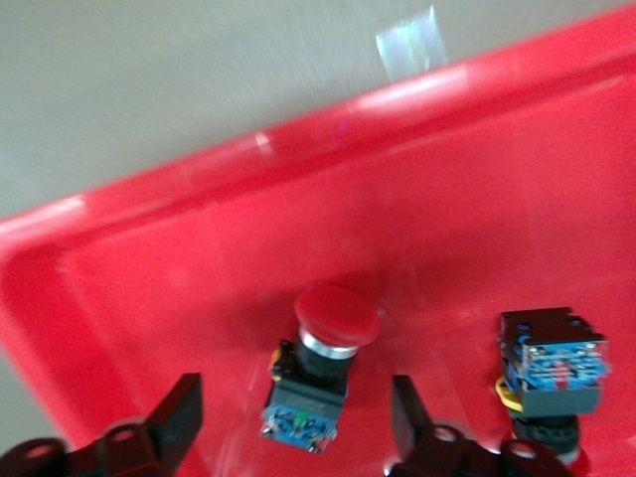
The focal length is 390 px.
wrist view, fingers at the red tray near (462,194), up or down?
Answer:
Up
how much do we translate the arm in the plane normal to the approach direction to target the red-capped button
Give it in cm. No need to be exact. Write numbers in words.
Answer:
Right two centimetres and up three centimetres
Q: lateral offset of the red tray from the end effector's fingertips. Give it in cm. No need to be exact. Write numbers in words.
Answer:
Right seven centimetres
